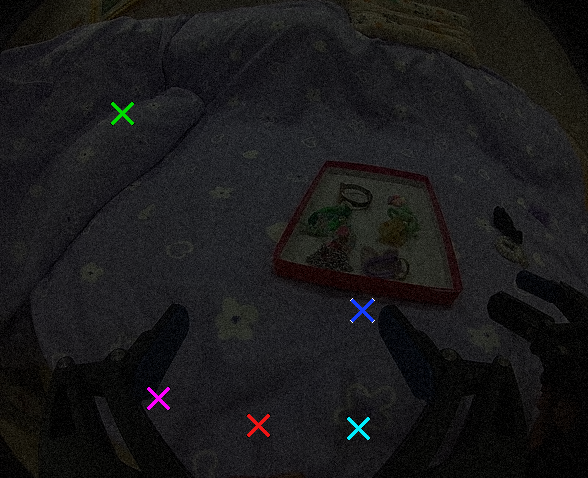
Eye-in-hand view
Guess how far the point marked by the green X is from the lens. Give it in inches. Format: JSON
{"answer_in": 15.9}

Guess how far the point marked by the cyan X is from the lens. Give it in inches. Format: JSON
{"answer_in": 4.4}

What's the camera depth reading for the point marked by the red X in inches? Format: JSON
{"answer_in": 4.9}

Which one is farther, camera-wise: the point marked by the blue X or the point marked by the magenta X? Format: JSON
{"answer": "point marked by the blue X"}

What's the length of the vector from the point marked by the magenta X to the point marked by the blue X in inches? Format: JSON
{"answer_in": 8.2}

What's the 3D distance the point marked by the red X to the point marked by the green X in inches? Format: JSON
{"answer_in": 26.5}

